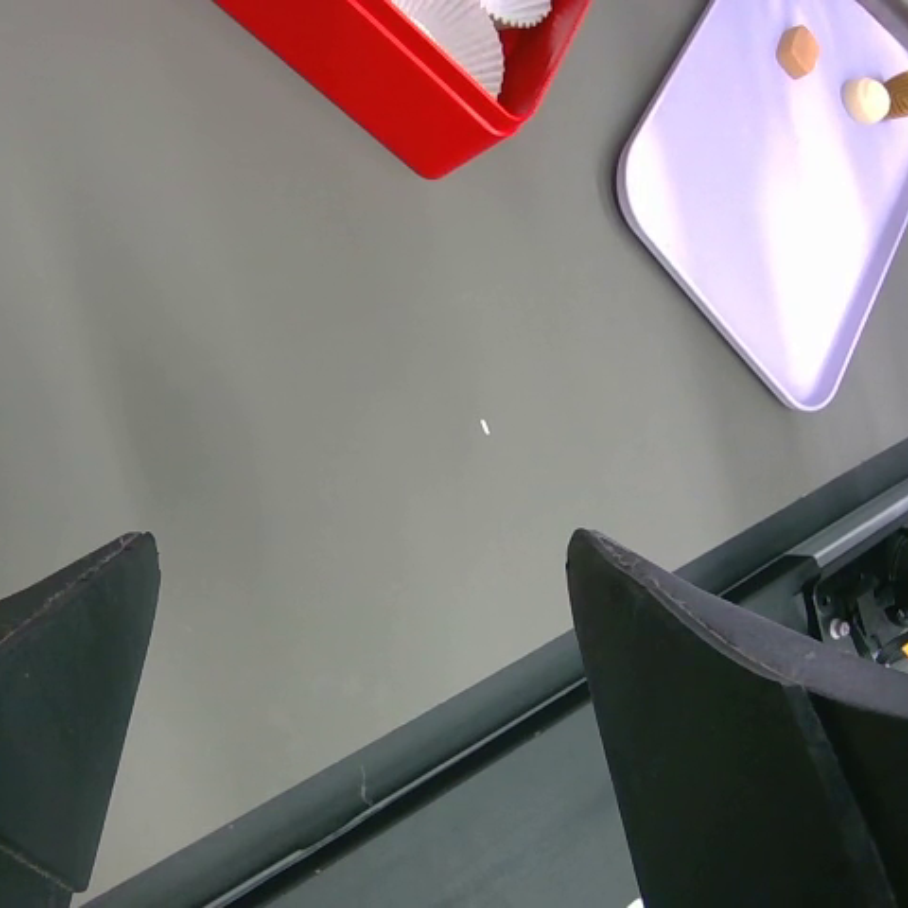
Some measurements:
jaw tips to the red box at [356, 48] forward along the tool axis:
9 inches
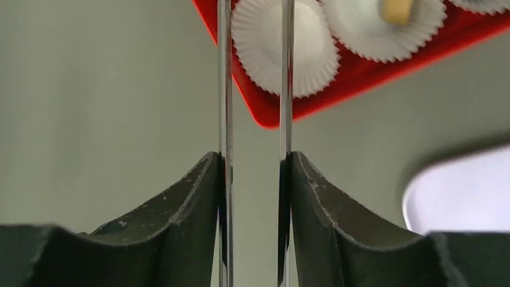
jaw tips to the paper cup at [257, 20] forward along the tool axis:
5 inches
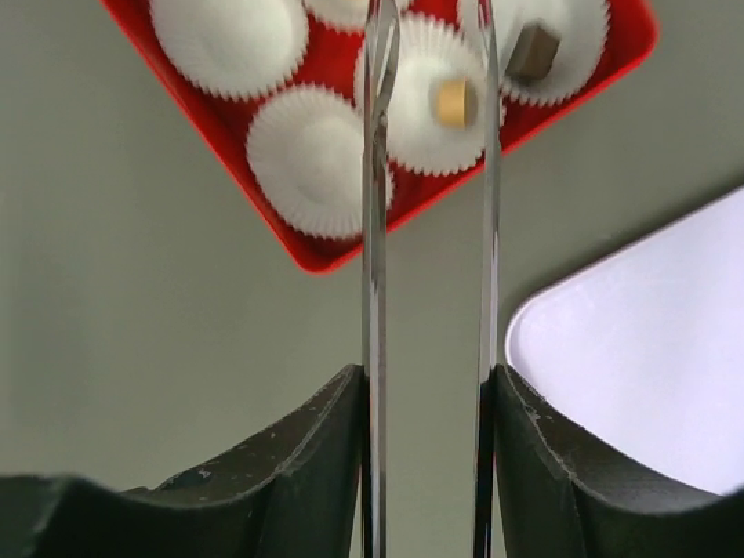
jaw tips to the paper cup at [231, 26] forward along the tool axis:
8 inches
